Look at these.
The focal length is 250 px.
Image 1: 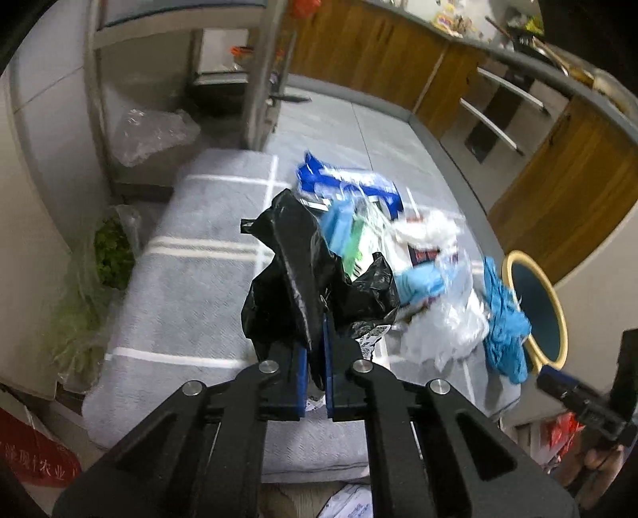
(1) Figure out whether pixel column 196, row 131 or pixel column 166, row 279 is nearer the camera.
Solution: Pixel column 166, row 279.
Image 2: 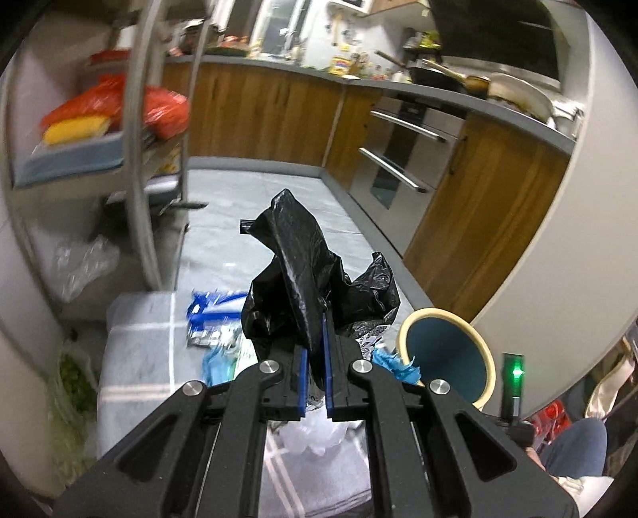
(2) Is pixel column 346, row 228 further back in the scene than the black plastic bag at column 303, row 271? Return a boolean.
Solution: True
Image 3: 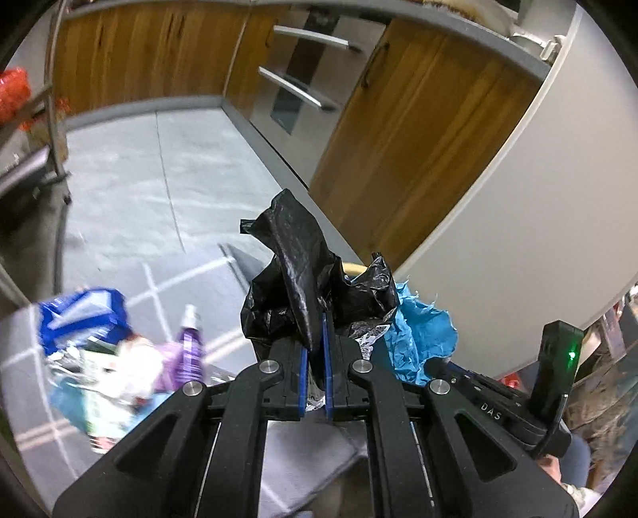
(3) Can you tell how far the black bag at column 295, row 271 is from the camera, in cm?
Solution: Approximately 10.3 cm.
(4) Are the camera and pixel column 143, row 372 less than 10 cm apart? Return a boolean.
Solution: False
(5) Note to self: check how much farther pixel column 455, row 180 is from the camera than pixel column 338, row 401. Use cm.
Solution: Approximately 35.5 cm.
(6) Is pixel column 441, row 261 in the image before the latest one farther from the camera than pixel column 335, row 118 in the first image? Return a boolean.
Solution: False
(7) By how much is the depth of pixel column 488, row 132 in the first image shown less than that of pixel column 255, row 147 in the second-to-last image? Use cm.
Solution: 75.0 cm.
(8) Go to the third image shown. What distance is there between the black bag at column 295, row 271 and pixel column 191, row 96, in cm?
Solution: Approximately 160.7 cm.
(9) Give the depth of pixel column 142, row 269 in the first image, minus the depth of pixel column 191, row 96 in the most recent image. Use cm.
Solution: -89.9 cm.
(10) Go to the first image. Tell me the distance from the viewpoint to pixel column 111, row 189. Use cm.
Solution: Approximately 40.2 cm.
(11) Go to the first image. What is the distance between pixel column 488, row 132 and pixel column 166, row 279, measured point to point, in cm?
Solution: Approximately 117.4 cm.
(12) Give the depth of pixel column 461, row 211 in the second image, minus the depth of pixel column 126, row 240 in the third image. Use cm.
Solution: 10.9 cm.
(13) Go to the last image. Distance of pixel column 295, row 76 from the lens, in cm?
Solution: Approximately 69.8 cm.
